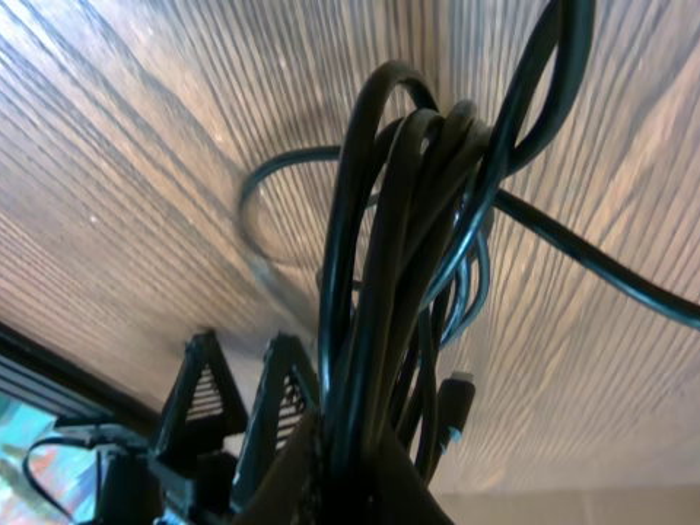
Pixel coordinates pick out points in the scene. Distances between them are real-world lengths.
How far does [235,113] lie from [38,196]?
4.11 inches

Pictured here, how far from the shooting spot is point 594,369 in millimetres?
375

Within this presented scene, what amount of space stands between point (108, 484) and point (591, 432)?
0.499m

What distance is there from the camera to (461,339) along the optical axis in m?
0.327

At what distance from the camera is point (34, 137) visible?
0.586 ft

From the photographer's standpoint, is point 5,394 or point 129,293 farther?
point 5,394

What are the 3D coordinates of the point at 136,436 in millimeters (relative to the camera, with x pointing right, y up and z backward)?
(-192, -157, -424)

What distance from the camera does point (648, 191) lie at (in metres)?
0.204

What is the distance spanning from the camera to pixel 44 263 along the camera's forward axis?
9.79 inches

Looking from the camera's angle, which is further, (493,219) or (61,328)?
(61,328)

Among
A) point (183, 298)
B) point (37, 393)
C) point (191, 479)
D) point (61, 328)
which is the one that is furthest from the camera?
point (37, 393)

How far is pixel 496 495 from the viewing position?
89.3cm

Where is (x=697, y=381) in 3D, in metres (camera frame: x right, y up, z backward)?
(0.293, -0.100, -0.395)

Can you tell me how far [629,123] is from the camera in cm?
17.3

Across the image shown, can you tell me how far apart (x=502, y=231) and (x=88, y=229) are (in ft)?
0.650

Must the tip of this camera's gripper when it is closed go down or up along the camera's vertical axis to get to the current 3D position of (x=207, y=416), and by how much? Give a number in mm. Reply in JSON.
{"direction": "down", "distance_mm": 68}

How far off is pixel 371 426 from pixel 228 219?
16.5cm

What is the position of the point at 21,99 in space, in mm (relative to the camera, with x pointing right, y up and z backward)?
(-115, 57, -164)

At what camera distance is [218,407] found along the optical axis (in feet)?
1.044

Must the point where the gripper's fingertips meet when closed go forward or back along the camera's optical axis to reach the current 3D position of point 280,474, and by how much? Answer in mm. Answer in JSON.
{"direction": "back", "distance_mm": 30}

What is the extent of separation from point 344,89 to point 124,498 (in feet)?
1.399

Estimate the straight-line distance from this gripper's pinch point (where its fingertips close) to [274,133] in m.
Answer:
0.119

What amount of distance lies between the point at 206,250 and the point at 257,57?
0.114m

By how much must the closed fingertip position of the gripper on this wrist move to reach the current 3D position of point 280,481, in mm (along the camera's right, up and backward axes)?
(-8, 5, 32)

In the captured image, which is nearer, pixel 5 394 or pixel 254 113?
pixel 254 113

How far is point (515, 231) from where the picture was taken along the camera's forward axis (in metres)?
0.227

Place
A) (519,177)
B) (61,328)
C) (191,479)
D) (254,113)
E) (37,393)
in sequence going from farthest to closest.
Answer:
(37,393), (61,328), (191,479), (519,177), (254,113)
